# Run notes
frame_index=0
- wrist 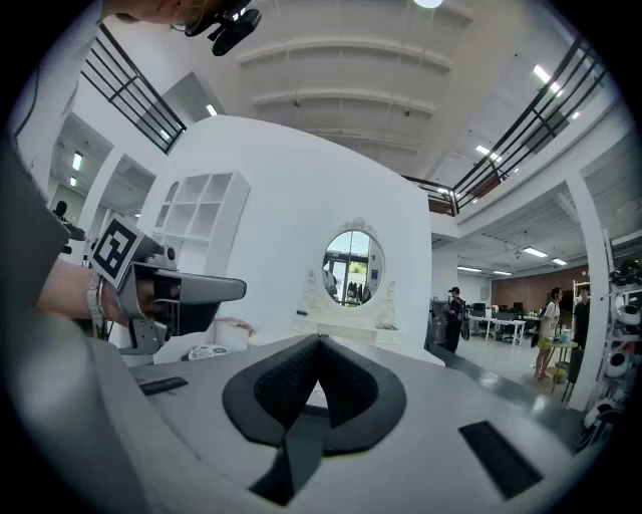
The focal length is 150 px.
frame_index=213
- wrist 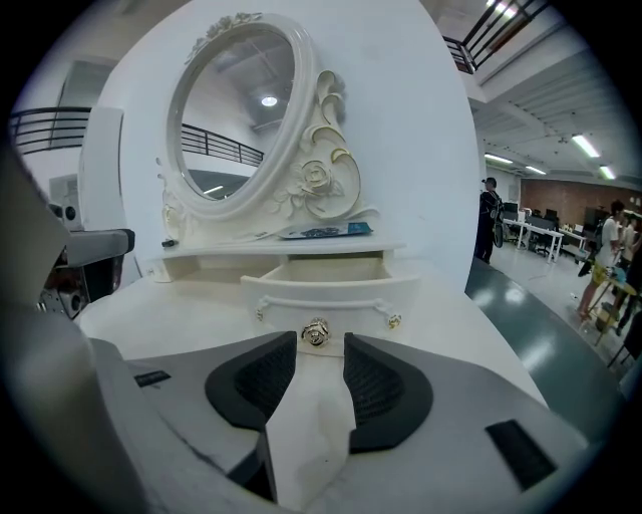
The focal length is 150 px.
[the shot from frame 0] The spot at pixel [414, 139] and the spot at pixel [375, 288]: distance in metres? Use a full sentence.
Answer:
The Euclidean distance from the spot at pixel [414, 139] to the spot at pixel [375, 288] measures 5.64 metres.
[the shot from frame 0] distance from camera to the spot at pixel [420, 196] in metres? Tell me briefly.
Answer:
The depth of the spot at pixel [420, 196] is 1.18 metres.
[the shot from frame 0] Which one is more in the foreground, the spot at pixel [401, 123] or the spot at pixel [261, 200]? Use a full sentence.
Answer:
Of the two, the spot at pixel [401, 123] and the spot at pixel [261, 200], the one nearest the camera is the spot at pixel [261, 200].
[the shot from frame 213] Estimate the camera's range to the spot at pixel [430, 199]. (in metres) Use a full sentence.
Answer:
Measured from the camera, the spot at pixel [430, 199] is 0.27 metres away.
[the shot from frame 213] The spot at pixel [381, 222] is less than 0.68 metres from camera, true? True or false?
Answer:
True
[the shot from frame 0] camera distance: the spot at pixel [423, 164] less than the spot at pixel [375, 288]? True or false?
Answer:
False
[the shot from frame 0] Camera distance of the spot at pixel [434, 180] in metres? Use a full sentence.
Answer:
The distance from the camera to the spot at pixel [434, 180] is 3.89 metres.
